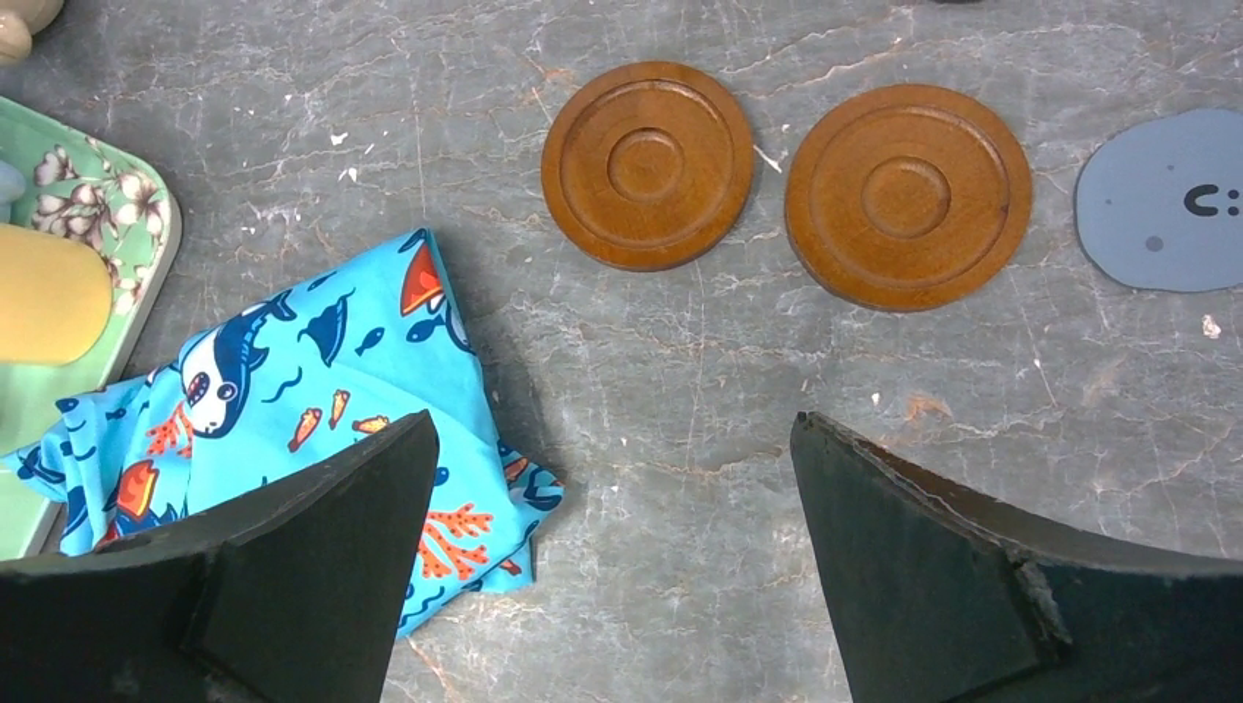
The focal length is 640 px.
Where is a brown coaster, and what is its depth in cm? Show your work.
Location: (908, 191)
Edges: (786, 197), (1031, 197)
Span in pixels = 1031 - 786 = 245 px
Real span ≈ 10.8 cm
Depth = focal length · real span / span in pixels = 640 · 10.8 / 245 = 28.2 cm
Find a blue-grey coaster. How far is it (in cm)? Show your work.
Location: (1158, 201)
Edges: (1159, 120), (1159, 289)
Span in pixels = 289 - 120 = 169 px
Real span ≈ 7.8 cm
Depth = focal length · real span / span in pixels = 640 · 7.8 / 169 = 29.5 cm
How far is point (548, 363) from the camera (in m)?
0.332
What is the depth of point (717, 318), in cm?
31.8
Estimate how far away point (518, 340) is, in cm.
33.7
